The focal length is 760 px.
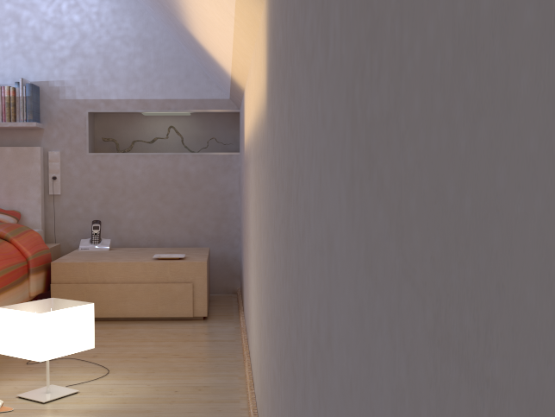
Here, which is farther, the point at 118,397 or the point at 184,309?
the point at 184,309

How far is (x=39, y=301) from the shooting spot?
2849 millimetres

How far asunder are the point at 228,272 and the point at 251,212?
2.22 meters

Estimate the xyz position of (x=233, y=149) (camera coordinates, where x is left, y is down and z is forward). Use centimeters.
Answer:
(31, -41, 541)

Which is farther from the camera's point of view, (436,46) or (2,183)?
(2,183)

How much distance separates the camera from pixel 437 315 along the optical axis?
372mm

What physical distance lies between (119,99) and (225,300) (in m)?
1.50

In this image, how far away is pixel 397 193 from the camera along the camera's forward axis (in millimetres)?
455

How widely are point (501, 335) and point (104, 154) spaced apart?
4940 millimetres

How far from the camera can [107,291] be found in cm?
415

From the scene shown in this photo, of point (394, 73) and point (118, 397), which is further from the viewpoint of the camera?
point (118, 397)

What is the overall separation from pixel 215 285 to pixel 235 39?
8.53ft

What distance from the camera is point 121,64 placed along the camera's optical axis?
5.04 metres

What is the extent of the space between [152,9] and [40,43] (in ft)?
3.04

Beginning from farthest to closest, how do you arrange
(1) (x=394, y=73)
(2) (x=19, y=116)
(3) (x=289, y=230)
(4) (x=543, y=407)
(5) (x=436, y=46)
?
(2) (x=19, y=116)
(3) (x=289, y=230)
(1) (x=394, y=73)
(5) (x=436, y=46)
(4) (x=543, y=407)

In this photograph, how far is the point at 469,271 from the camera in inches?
12.7

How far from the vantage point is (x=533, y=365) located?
10.1 inches

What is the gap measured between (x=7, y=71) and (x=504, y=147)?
5.14 metres

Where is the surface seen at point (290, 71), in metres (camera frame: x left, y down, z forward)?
(-0.02, -0.21, 1.18)

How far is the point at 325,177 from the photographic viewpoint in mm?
779

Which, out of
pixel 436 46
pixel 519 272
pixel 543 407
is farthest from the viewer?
pixel 436 46

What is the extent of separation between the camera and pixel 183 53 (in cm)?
506

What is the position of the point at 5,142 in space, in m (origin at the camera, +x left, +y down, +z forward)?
(1.81, -0.44, 5.00)
